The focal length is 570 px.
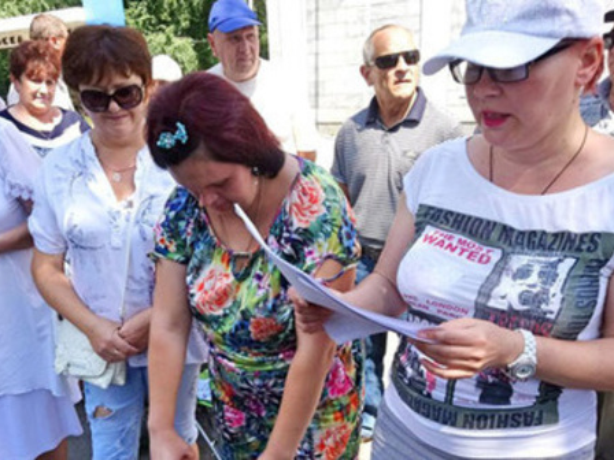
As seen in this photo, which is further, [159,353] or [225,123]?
[159,353]

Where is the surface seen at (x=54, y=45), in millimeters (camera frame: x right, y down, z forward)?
(-1619, -1181, 3571)

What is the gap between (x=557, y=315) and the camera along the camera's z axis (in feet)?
3.72

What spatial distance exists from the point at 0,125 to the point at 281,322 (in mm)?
1421

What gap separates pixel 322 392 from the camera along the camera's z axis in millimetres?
1641

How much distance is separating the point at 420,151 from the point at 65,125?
216 cm

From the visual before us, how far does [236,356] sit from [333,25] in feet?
31.3

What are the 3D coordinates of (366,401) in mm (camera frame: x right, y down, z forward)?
(324, 944, 3179)

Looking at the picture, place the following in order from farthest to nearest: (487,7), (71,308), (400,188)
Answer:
(400,188)
(71,308)
(487,7)

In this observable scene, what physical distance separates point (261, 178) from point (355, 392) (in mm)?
728

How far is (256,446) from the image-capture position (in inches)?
65.7

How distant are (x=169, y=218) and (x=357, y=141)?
169 centimetres

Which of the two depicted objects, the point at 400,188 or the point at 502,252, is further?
the point at 400,188

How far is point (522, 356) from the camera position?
3.56ft

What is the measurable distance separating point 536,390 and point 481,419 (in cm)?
13

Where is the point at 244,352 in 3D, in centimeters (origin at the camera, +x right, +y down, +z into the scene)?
(-17, 33, 154)

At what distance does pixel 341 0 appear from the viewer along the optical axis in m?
10.0

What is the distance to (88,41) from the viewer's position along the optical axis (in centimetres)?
182

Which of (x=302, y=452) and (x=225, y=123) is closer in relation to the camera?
(x=225, y=123)

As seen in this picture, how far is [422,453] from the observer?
135cm

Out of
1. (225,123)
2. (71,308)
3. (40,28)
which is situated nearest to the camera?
(225,123)

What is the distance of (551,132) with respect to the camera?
1.19 metres

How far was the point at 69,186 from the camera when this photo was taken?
1.91m
